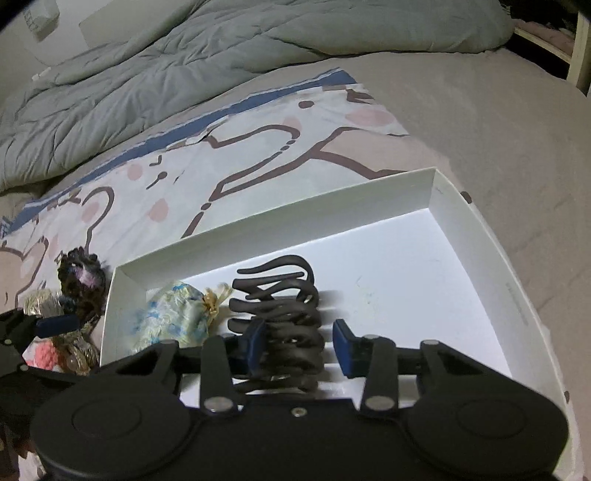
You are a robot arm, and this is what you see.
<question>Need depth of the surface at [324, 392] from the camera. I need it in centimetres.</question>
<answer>About 17.7cm from the camera.</answer>
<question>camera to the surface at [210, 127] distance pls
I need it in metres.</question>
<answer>The camera is 0.399m from the surface at [210, 127].</answer>
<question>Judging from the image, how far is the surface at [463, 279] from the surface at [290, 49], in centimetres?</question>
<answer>They're about 59.0cm apart.</answer>
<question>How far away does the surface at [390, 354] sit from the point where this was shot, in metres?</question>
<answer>It's roughly 0.083m from the lens.</answer>
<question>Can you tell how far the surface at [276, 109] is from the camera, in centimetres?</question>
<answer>Approximately 38.2cm.</answer>
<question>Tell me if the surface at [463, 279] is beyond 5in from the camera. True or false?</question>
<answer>True</answer>
